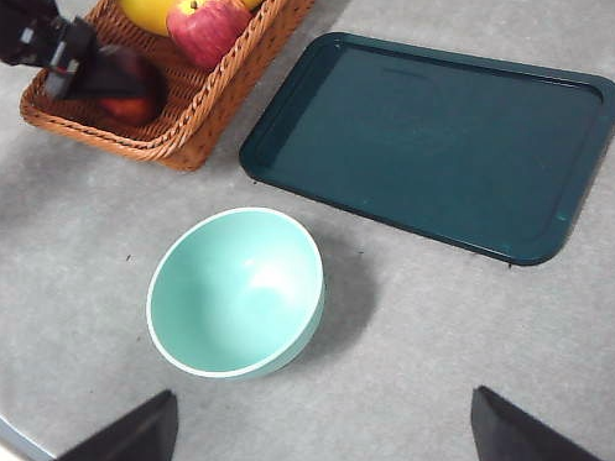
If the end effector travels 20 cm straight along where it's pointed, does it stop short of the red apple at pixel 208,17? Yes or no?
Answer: Yes
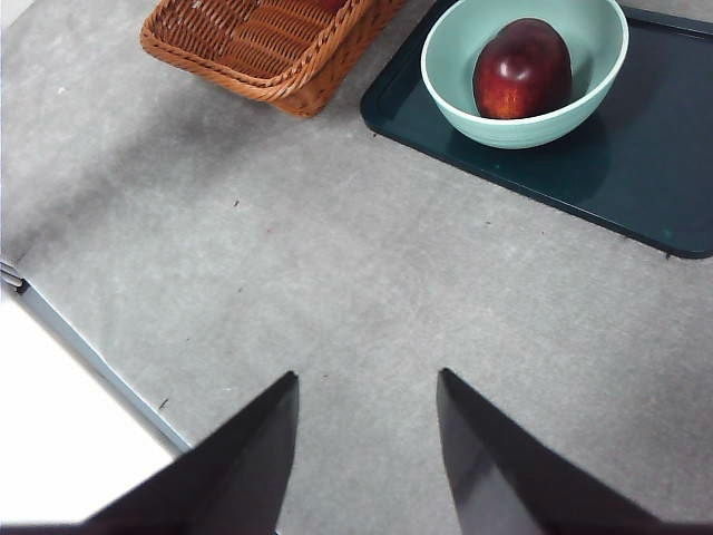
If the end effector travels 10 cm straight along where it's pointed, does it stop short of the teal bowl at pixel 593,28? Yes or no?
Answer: Yes
